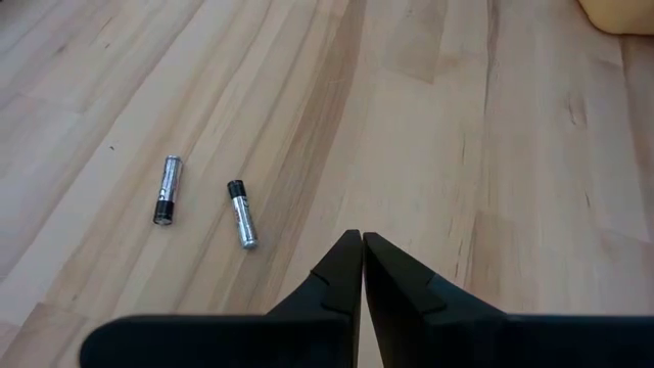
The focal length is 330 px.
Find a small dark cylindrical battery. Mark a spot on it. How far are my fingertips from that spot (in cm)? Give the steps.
Where the fingertips would meet: at (360, 245), depth ≈ 11.0 cm
Small dark cylindrical battery: at (165, 209), depth ≈ 19.4 cm
Ahead = object depth − fingertip depth = 19.4 − 11.0 = 8.4 cm
Right of the fingertips ≈ -10.7 cm
Down from the fingertips ≈ -0.7 cm
Straight-line distance = √(ahead² + right² + down²) = √(8.4² + (-10.7)² + (-0.7)²) = 13.6 cm
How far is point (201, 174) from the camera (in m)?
0.215
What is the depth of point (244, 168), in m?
0.221
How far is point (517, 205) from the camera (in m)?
0.239
